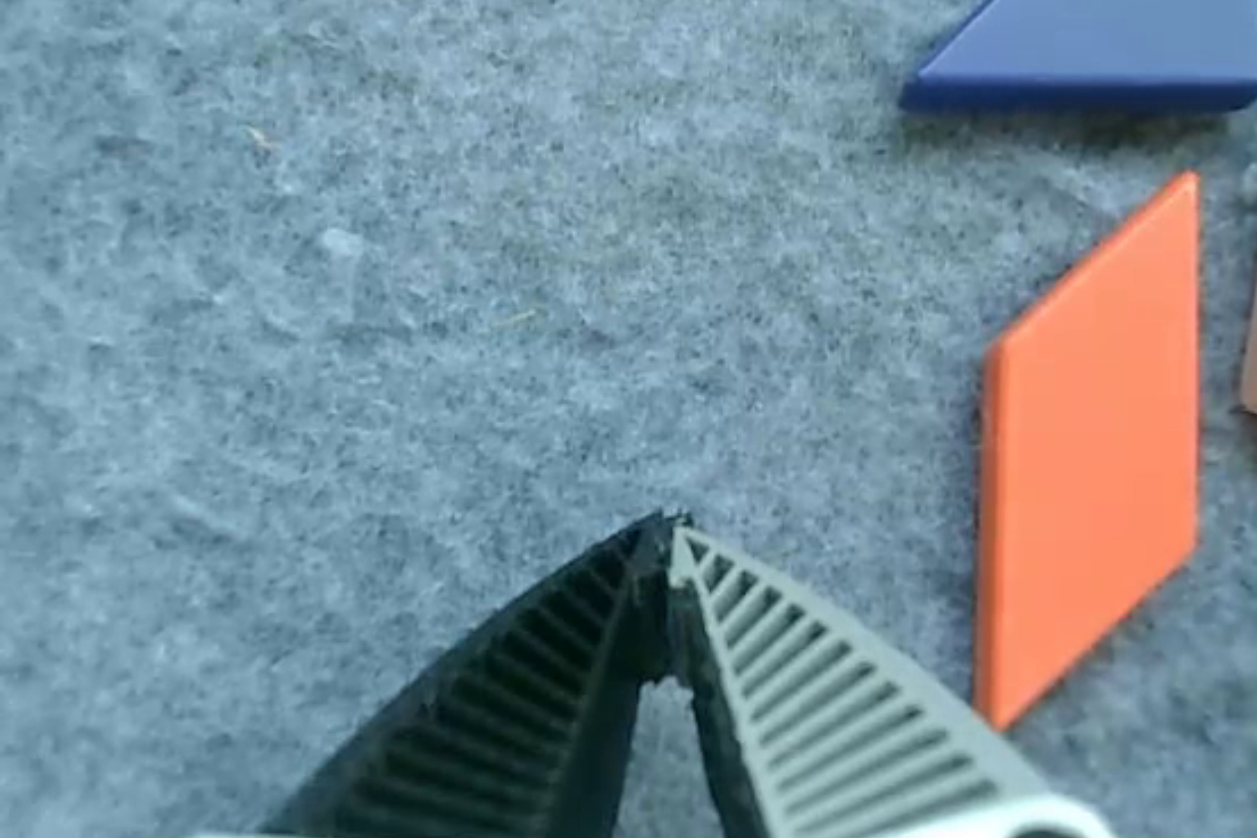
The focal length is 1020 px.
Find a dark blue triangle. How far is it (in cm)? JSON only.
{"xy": [1137, 1], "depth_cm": 13.1}
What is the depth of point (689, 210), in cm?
13.8
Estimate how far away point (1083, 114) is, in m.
0.139
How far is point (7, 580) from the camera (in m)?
0.133
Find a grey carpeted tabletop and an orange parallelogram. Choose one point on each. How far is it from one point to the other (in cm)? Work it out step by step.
Grey carpeted tabletop: at (339, 191), depth ≈ 13.8 cm
Orange parallelogram: at (1092, 450), depth ≈ 12.7 cm
Offset across the image ≈ 10.3 cm
Depth offset = 13.8 − 12.7 = 1.1 cm
Distance = √(offset across the image² + depth offset²) = √(10.3² + 1.1²) = 10.4 cm
